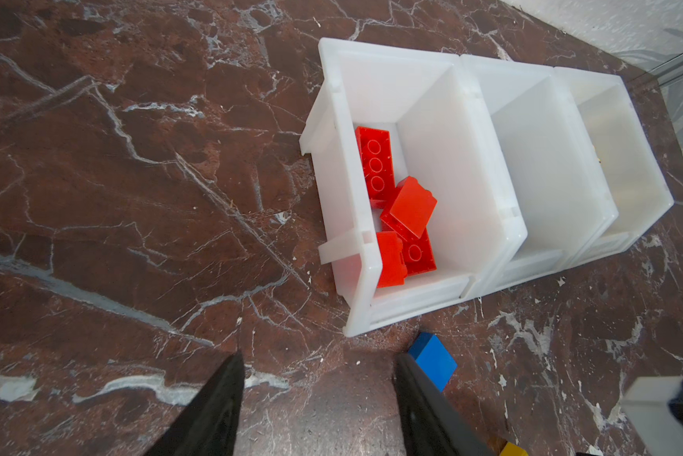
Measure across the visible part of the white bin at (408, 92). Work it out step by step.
Real span ≈ 19.2 cm
Edge pixels: (360, 42), (443, 306)
Apparent span = √((443 − 360)² + (306 − 42)²) = 277 px
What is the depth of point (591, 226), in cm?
23.4
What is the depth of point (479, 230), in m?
0.20
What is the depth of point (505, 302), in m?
0.27
